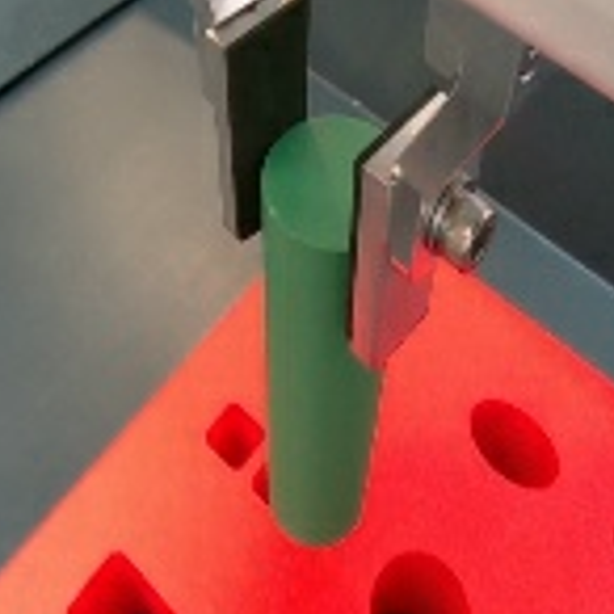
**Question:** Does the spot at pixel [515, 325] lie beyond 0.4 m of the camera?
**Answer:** No

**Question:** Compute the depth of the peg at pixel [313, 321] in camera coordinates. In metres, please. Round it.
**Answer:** Estimated at 0.15 m.

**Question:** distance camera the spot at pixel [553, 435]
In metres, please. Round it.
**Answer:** Looks like 0.27 m.

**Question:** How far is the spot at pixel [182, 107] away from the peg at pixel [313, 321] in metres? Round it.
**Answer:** approx 0.31 m

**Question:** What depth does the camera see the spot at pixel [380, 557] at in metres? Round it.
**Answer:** Looks like 0.24 m.

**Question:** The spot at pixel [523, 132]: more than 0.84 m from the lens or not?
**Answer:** No

